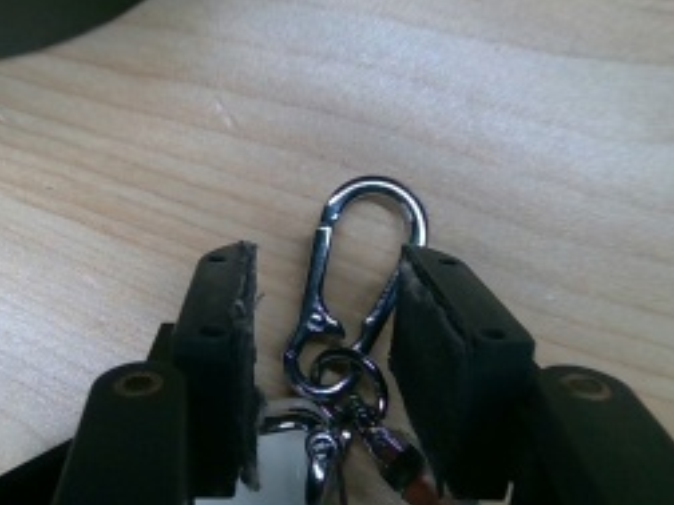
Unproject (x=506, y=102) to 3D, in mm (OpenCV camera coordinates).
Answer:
(34, -31, 124)

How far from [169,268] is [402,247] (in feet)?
0.155

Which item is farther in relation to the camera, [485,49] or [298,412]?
[485,49]

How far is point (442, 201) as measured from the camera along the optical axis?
0.122 meters

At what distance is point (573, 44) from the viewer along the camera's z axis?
126 millimetres

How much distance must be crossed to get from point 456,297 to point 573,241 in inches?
2.15

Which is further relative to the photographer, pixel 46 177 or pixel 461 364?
pixel 46 177

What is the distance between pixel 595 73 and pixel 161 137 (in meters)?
0.090

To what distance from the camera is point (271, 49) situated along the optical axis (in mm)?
119

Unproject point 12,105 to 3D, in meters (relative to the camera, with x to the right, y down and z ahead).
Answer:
(-0.067, -0.030, 0.114)

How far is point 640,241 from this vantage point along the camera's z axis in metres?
0.127

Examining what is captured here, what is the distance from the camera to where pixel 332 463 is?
0.319 feet

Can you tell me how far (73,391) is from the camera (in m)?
0.114

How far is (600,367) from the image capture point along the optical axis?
125 mm

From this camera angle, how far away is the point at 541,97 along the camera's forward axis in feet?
0.410

